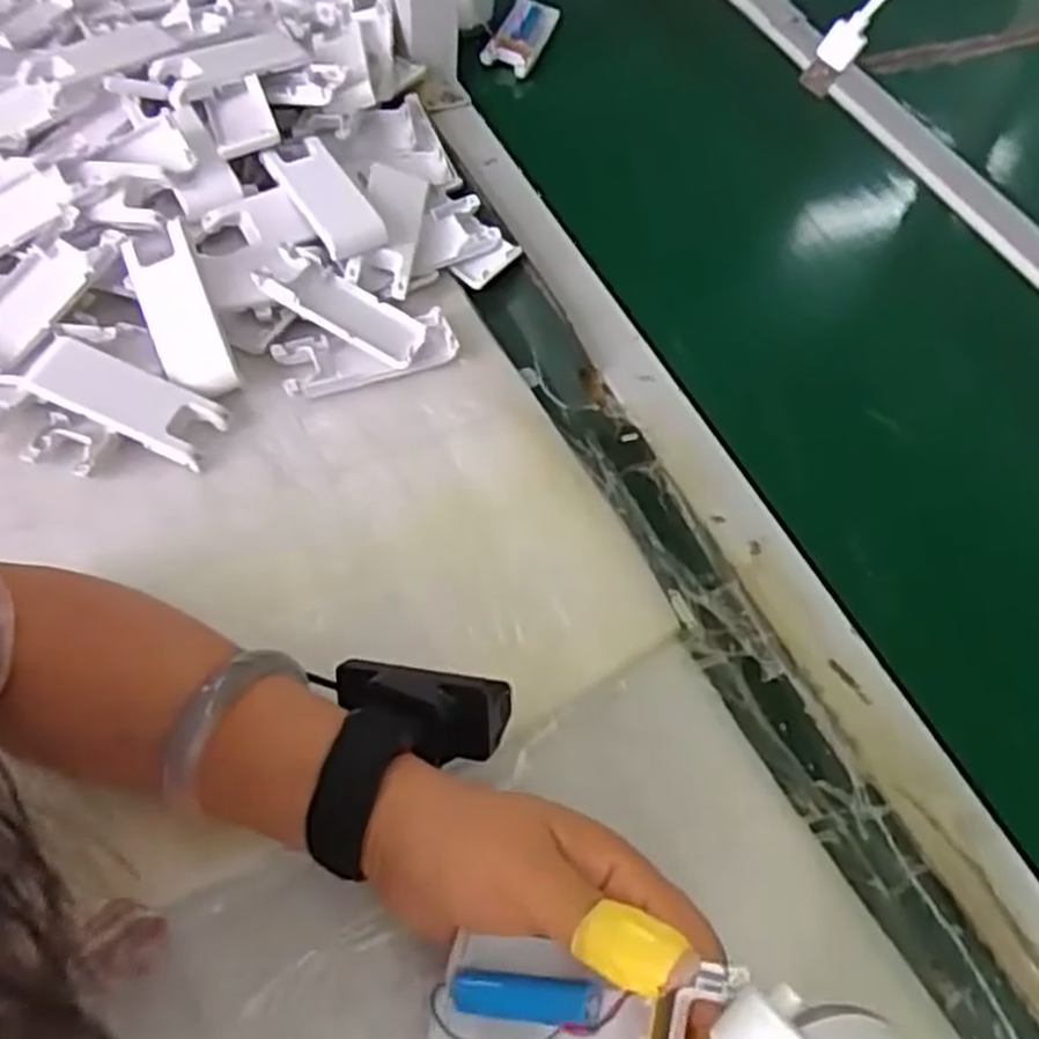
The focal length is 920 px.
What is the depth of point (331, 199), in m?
0.556
